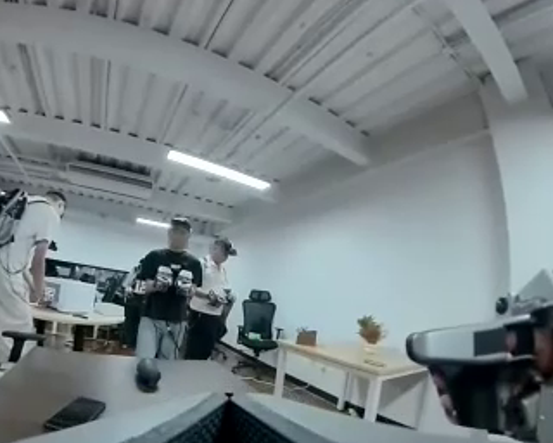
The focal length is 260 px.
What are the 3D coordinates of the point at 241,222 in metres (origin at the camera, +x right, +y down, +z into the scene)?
(-0.686, 0.010, 5.092)

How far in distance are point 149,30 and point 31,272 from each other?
203.2 centimetres

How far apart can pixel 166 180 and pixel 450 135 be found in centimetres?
404.7

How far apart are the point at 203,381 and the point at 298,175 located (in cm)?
344.8

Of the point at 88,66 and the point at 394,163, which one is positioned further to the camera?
the point at 394,163

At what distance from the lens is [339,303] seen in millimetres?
2961

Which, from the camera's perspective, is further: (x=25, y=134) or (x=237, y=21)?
(x=25, y=134)

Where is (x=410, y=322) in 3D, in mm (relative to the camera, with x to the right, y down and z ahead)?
(1286, 902, 2267)

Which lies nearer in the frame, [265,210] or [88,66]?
[88,66]

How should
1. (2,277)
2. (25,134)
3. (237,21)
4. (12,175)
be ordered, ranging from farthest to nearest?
(12,175)
(25,134)
(237,21)
(2,277)

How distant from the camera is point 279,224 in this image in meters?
4.147

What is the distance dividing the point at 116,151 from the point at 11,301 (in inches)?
94.24

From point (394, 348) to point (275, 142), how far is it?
2.636m

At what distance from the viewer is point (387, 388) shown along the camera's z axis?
2.204 m

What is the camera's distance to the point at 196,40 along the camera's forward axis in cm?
188.7

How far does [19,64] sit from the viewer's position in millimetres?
1677

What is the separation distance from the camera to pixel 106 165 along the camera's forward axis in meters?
3.711

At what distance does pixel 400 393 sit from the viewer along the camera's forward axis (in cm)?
209.8

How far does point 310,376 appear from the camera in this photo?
2.958 meters

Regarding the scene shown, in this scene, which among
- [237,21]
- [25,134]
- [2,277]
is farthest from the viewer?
[25,134]

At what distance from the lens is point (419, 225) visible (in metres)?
2.423

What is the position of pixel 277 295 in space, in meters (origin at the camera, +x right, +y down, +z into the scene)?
(0.032, 1.104, 3.844)

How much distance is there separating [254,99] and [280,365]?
89.91 inches
